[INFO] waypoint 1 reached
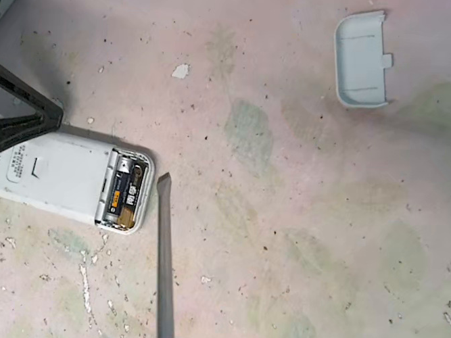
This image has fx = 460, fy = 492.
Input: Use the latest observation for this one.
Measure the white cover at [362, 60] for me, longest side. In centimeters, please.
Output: 5.8 cm.
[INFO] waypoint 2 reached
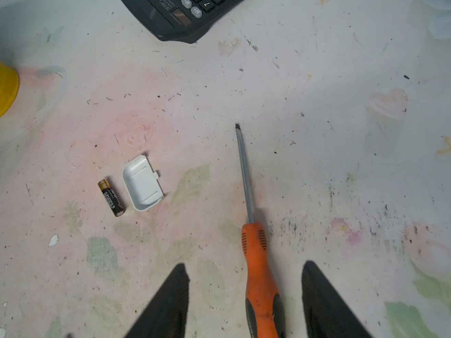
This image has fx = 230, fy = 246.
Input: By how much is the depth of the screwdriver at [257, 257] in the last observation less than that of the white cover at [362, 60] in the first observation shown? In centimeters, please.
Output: 9.4 cm.
